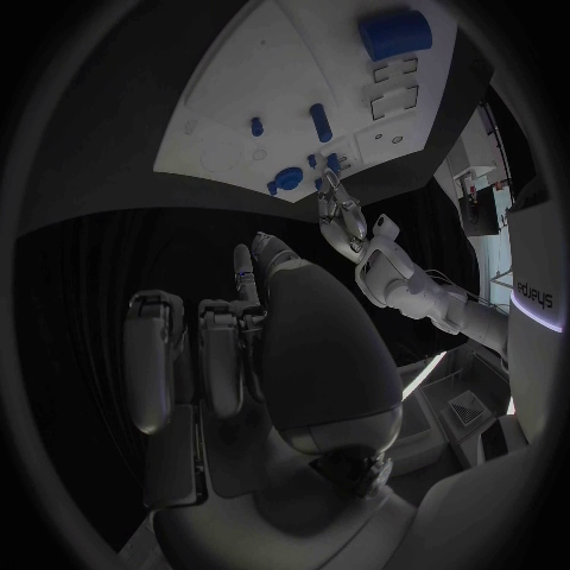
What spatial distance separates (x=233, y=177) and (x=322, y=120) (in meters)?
0.183

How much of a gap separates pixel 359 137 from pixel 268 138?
0.158 m

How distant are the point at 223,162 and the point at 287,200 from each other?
260 millimetres

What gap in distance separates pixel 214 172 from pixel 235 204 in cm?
15.3

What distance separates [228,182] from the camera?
0.898 feet

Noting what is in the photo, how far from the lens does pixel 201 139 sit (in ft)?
0.517

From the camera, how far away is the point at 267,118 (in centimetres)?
14.7

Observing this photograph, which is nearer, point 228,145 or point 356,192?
point 228,145

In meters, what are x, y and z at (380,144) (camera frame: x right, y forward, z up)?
(0.191, 0.224, 0.215)

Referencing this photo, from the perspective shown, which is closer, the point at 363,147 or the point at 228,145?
the point at 228,145

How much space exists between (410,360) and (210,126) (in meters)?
1.559

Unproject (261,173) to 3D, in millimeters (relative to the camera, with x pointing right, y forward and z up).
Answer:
(-37, 281, 173)

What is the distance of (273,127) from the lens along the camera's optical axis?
16.4 centimetres

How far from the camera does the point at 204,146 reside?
0.562ft

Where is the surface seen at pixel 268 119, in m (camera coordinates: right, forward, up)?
(-0.014, 0.148, 0.155)

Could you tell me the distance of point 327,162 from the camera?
284 millimetres

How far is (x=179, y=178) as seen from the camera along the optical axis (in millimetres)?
214

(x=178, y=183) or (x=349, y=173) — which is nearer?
(x=178, y=183)

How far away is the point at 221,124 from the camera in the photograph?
0.439 ft

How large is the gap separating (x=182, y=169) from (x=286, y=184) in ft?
0.677

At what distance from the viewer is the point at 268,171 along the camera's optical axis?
0.920 feet

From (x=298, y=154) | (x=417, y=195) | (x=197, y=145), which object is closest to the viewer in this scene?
(x=197, y=145)

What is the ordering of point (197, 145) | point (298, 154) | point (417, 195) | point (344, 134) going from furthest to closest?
1. point (417, 195)
2. point (298, 154)
3. point (344, 134)
4. point (197, 145)
